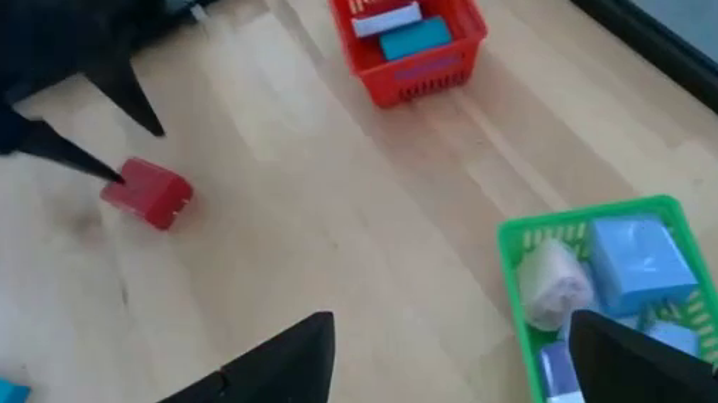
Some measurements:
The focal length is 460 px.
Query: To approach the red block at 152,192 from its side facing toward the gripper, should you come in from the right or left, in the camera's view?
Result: right
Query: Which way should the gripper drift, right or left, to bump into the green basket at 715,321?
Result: right
